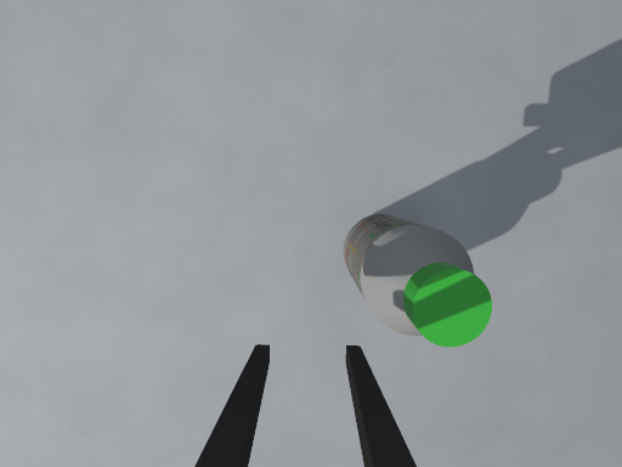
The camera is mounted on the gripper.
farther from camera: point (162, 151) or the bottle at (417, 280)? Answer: point (162, 151)
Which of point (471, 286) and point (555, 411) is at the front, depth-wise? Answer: point (471, 286)
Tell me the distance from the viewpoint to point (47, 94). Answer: 0.245 m
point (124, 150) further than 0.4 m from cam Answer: no
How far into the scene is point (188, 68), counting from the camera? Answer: 0.245 m
